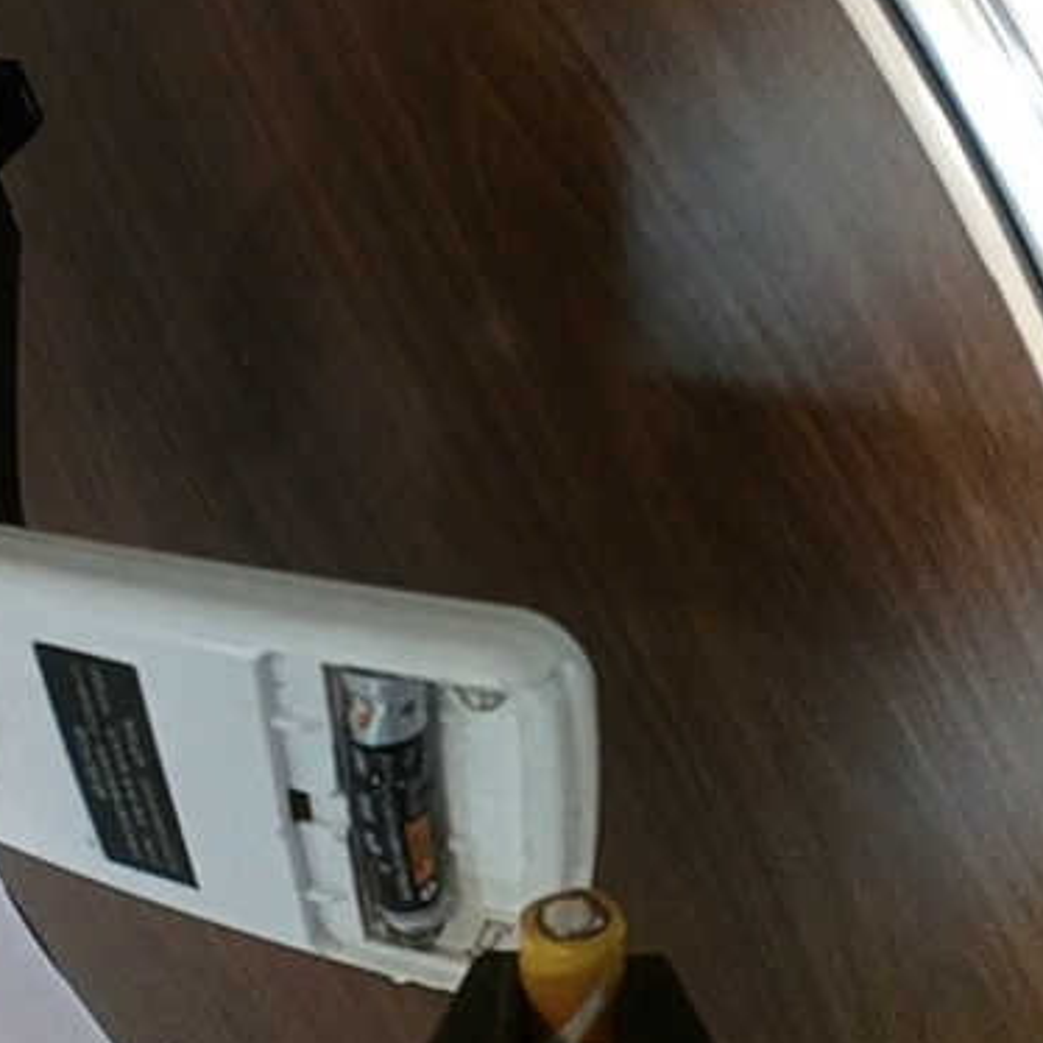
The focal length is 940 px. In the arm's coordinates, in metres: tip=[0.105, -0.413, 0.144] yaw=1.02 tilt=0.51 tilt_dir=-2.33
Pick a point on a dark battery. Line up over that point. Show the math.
Dark battery: pixel (380, 712)
Where the gripper would land: (857, 574)
Offset right in the image ≈ -0.024 m
Offset up in the image ≈ 0.028 m (as if seen from straight overhead; perspective puts the point's pixel below the landing spot)
Image right, in the arm's axes = (cos(yaw), sin(yaw)) = (cos(1.02), sin(1.02)) = (0.523, 0.852)
Image up, in the arm's axes = (-sin(yaw), cos(yaw)) = (-0.852, 0.523)
Move = offset right * image right + offset up * image up = -0.024 * (0.523, 0.852) + 0.028 * (-0.852, 0.523) = (-0.036, -0.006) m
New position = tip + move = (0.105, -0.413) + (-0.036, -0.006) = (0.069, -0.419) m
Distance to move = sqrt((-0.036)^2 + (-0.006)^2) = 0.036 m
Already lined up (within 0.02 m)? 0.036 >= 0.02, so no
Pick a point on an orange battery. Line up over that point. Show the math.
Orange battery: pixel (573, 935)
Where the gripper would land: (857, 574)
Offset right in the image ≈ 0.004 m
Offset up in the image ≈ 0.017 m (as if seen from straight overhead; perspective puts the point's pixel below the landing spot)
Image right, in the arm's axes = (cos(yaw), sin(yaw)) = (cos(1.02), sin(1.02)) = (0.523, 0.852)
Image up, in the arm's axes = (-sin(yaw), cos(yaw)) = (-0.852, 0.523)
Move = offset right * image right + offset up * image up = 0.004 * (0.523, 0.852) + 0.017 * (-0.852, 0.523) = (-0.012, 0.012) m
New position = tip + move = (0.105, -0.413) + (-0.012, 0.012) = (0.093, -0.401) m
Distance to move = sqrt((-0.012)^2 + 0.012^2) = 0.017 m
Already lined up (within 0.02 m)? 0.017 < 0.02, so yes
